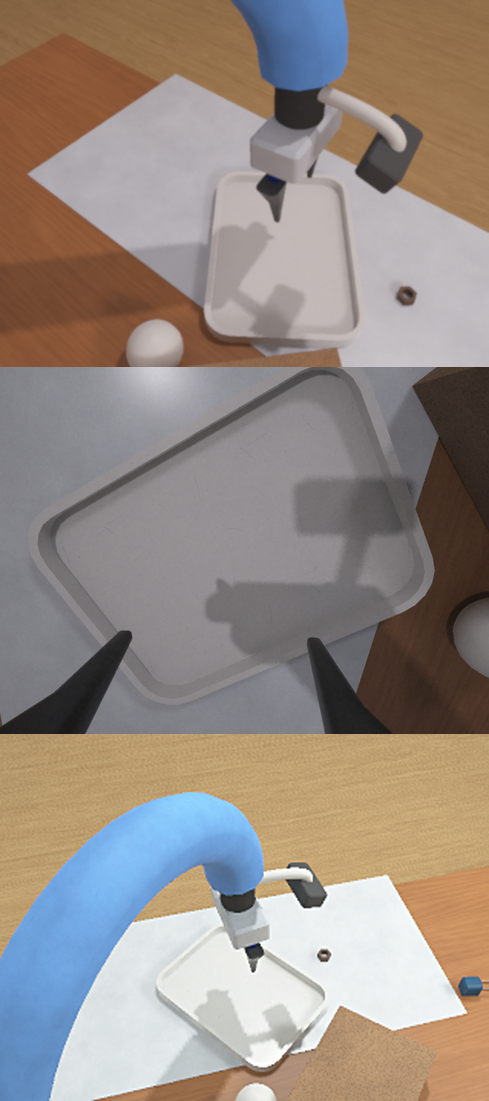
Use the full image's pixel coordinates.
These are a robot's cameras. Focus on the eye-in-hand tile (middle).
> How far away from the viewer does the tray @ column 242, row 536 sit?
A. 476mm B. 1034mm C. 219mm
C
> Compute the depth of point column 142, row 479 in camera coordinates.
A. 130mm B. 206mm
B
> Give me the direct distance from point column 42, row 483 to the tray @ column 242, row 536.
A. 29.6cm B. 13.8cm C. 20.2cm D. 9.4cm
B
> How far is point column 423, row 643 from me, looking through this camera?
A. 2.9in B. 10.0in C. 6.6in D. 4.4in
B
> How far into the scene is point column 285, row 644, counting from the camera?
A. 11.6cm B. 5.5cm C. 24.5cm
C
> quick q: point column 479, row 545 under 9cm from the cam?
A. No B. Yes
A
